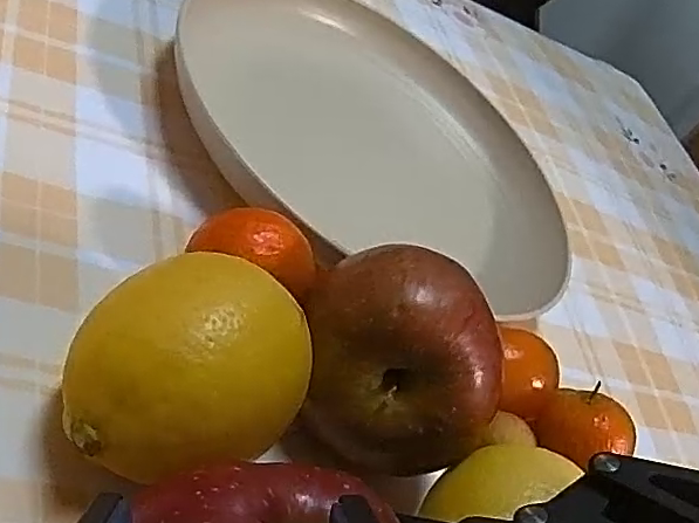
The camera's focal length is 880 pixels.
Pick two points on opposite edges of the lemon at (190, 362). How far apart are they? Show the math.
True size ≈ 6.1 cm
Opposite edges: (62, 391), (308, 336)
Size in the image = sqrt((308 - 62)^2 + (391 - 336)^2) = 252 px
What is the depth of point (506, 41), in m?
0.582
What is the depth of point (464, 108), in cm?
42.2
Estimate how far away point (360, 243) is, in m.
0.329
